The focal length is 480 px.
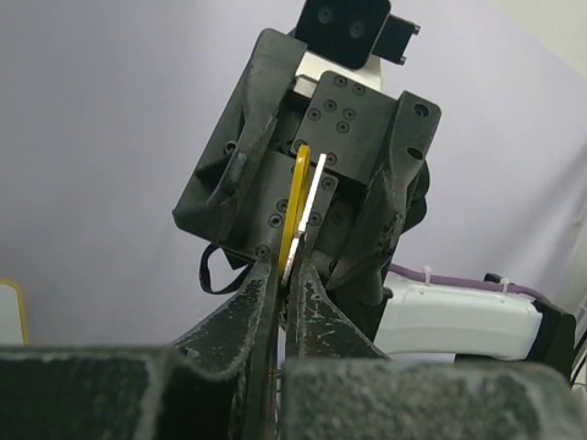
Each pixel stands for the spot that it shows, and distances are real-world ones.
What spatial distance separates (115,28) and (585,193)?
0.85 metres

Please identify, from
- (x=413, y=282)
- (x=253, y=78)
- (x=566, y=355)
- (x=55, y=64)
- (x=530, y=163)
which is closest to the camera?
(x=253, y=78)

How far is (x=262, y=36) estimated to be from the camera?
211 mm

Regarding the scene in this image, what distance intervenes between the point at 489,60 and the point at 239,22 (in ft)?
1.40

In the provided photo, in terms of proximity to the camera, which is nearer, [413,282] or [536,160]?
[413,282]

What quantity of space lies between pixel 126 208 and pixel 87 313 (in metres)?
0.17

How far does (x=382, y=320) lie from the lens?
0.34 m

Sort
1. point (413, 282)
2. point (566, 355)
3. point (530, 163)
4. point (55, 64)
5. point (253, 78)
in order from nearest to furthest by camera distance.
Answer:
1. point (253, 78)
2. point (413, 282)
3. point (566, 355)
4. point (55, 64)
5. point (530, 163)

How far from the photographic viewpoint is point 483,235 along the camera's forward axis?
0.85 m

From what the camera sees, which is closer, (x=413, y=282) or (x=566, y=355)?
(x=413, y=282)

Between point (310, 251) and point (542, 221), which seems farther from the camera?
point (542, 221)

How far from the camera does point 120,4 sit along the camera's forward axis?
0.68m

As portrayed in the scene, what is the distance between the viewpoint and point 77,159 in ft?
2.31

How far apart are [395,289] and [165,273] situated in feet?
1.57

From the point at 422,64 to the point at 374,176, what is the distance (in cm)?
64.4

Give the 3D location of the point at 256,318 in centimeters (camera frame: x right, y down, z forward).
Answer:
(-0.7, 2.0, 9.6)

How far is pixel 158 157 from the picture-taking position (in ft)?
2.34

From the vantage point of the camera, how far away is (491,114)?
814 mm

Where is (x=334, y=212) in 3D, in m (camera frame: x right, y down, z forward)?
(0.019, -0.004, 0.220)

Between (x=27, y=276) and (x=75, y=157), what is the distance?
192mm

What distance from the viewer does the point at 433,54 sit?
30.72 inches

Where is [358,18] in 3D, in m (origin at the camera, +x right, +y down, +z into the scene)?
(0.034, -0.104, 0.242)

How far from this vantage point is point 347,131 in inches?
8.83
